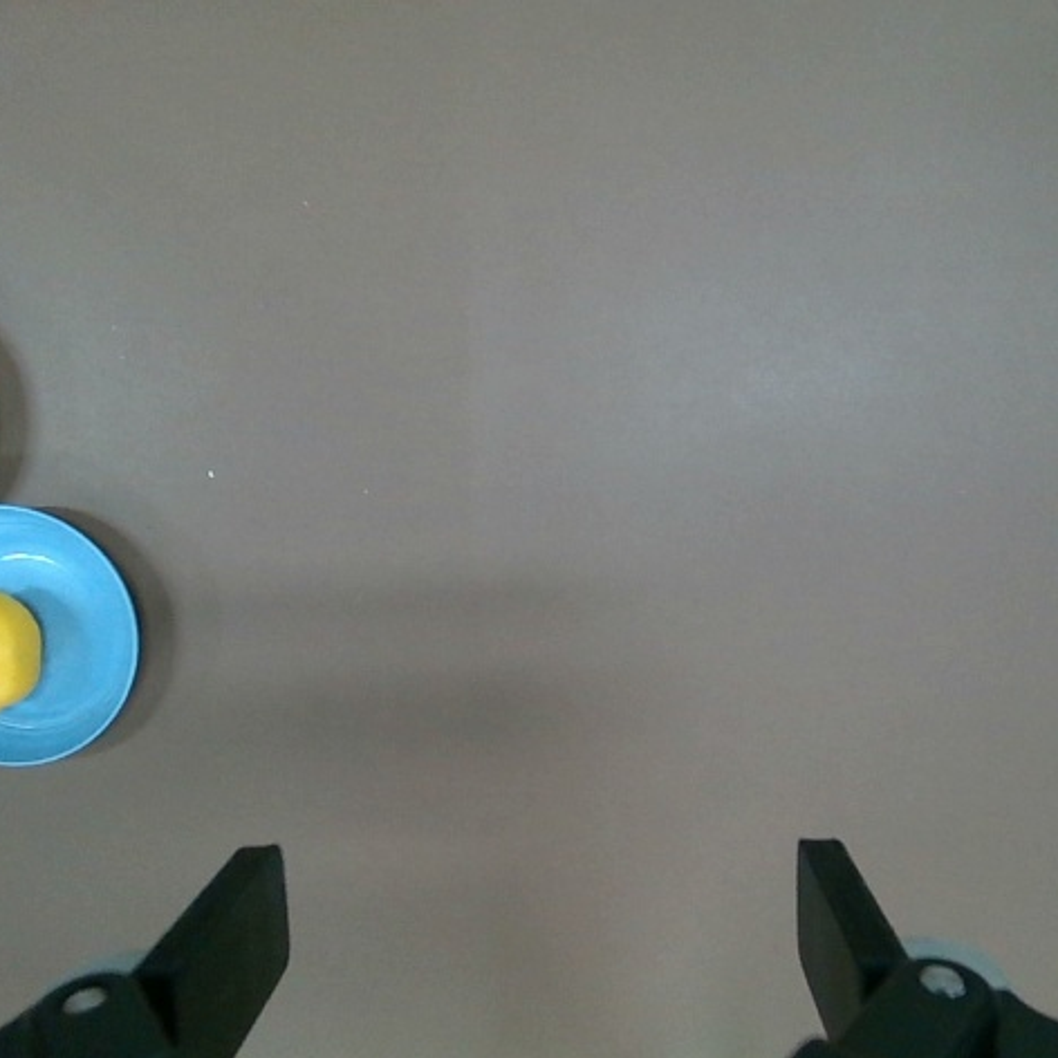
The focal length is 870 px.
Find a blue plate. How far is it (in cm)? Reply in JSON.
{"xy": [28, 554], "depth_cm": 65.2}
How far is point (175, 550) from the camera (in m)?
0.656
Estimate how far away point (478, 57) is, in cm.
60.7
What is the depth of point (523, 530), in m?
0.646
